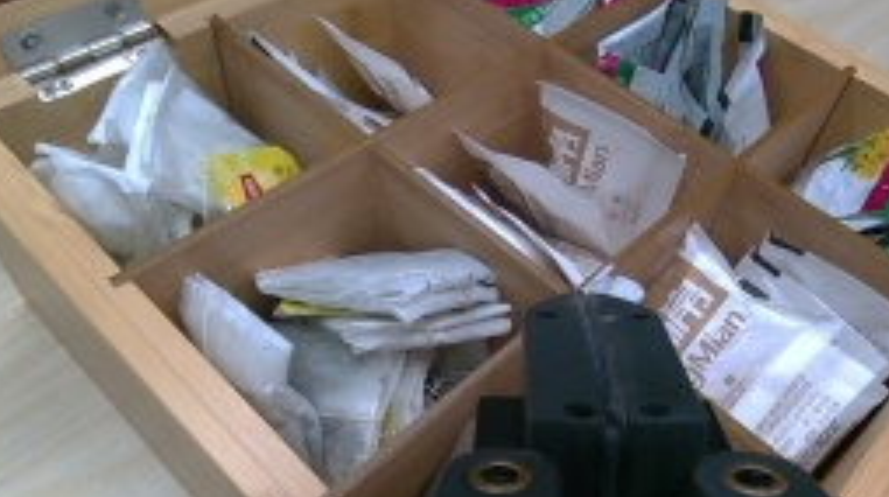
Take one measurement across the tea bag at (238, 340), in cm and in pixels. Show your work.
Real size ≈ 4.5 cm
Opposite edges: (186, 283), (319, 427)
Size in pixels = √((319 − 186)² + (427 − 283)²) = 196 px
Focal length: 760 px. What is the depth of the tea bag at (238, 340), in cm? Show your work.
Distance = focal length × real size / size in pixels = 760 × 4.5 / 196 = 17.4 cm
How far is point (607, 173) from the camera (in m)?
0.228
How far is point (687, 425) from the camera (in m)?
0.083
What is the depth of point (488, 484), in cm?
7.4
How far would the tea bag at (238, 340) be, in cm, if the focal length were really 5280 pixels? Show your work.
Distance = focal length × real size / size in pixels = 5280 × 4.5 / 196 = 121.2 cm
